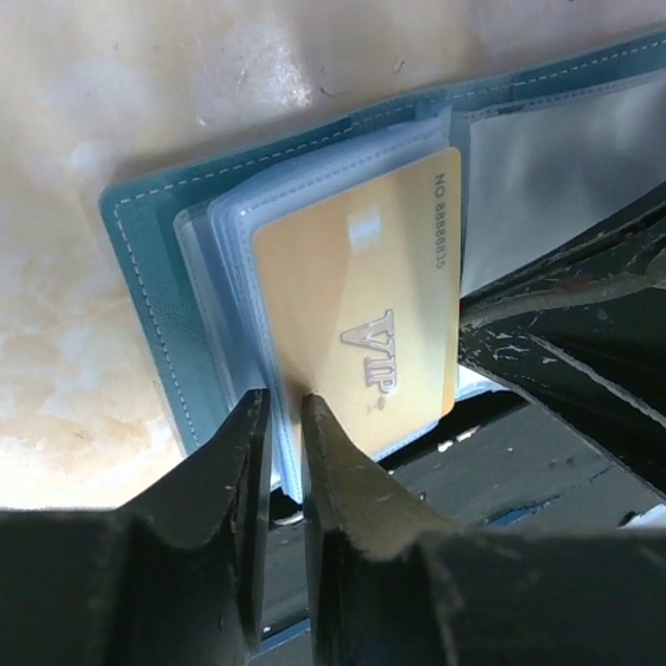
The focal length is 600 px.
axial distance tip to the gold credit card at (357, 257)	21 mm
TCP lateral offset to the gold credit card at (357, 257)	17 mm right
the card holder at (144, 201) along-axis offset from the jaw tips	26 mm
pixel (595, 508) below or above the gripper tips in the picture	below
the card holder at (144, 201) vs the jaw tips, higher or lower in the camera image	higher
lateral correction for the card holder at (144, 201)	left
